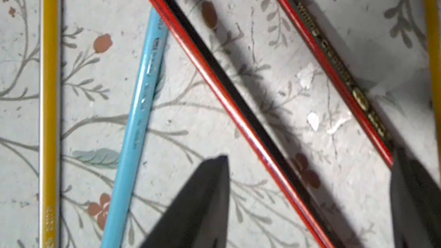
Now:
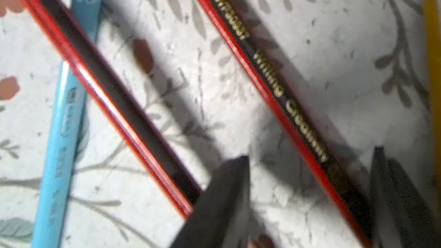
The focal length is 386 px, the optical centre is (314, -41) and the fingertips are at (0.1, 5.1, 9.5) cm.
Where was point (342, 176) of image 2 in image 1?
[364, 99]
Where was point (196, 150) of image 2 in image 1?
[248, 87]
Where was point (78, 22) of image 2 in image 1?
out of view
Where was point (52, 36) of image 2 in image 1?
out of view
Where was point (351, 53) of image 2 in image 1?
[366, 7]
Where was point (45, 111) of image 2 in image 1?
[131, 61]
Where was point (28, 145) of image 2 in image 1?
[117, 88]
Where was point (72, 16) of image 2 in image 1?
out of view
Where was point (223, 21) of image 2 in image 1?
out of view
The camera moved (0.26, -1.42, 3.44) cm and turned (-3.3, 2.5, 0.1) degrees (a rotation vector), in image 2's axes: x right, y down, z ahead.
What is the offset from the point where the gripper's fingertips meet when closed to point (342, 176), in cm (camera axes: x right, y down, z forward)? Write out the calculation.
In image 1: (364, 99)
Lens distortion: small
With the camera's turn undone = (364, 99) rotated by (3.3, -2.5, -0.1) degrees = (346, 74)
Parallax in y = 74 - 176 = -102 px
Pixels from centre = 74 - (-41) = 115 px
Depth = (focal length · move down - pixels from centre · move ahead) / parallax = (386 · (-1.42) - 115 · 3.44) / (-102) = (-548.12 - 395.6) / (-102) = -943.72 / (-102) = 9.3 cm
Right of the camera ≈ 0.7 cm
Down from the camera ≈ 4.9 cm
Offset = (right, down, depth) - fingertips = (0.7, 4.9, 9.3) - (0.1, 5.1, 9.5) = (0.6, -0.2, -0.2) cm
Between the fingers? yes
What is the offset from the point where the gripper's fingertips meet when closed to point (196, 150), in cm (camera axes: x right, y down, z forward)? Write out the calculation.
In image 1: (248, 87)
Lens distortion: small
With the camera's turn undone = (248, 87) rotated by (3.3, -2.5, -0.1) degrees = (232, 64)
Parallax in y = 64 - 150 = -86 px
Pixels from centre = 64 - (-41) = 105 px
Depth = (focal length · move down - pixels from centre · move ahead) / parallax = (386 · (-1.42) - 105 · 3.44) / (-86) = (-548.12 - 361.2) / (-86) = -909.32 / (-86) = 10.6 cm
Right of the camera ≈ -3.2 cm
Down from the camera ≈ 4.9 cm
Offset = (right, down, depth) - fingertips = (-3.2, 4.9, 10.6) - (0.1, 5.1, 9.5) = (-3.3, -0.2, 1.1) cm
Between the fingers? maybe
